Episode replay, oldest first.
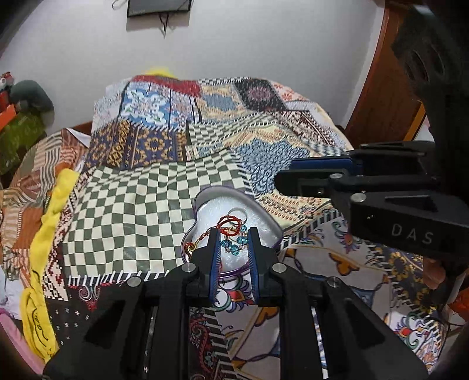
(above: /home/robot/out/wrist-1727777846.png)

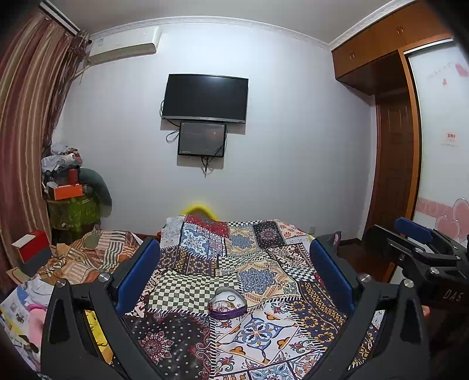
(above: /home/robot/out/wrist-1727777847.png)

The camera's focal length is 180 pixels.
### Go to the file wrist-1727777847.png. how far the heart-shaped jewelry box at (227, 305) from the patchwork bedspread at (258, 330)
around 121 mm

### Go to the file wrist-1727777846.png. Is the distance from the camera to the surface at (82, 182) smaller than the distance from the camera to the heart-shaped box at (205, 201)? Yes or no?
no

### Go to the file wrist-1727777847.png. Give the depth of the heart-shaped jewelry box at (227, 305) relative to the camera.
around 393 mm

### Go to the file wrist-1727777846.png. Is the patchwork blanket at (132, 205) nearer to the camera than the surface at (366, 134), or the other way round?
the patchwork blanket at (132, 205)

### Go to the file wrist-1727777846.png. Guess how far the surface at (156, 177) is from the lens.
around 242 mm

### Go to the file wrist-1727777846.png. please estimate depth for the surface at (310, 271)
around 150 mm

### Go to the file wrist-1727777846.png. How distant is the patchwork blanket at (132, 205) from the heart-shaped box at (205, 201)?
around 94 mm

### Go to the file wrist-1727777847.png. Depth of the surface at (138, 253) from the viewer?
around 93 mm

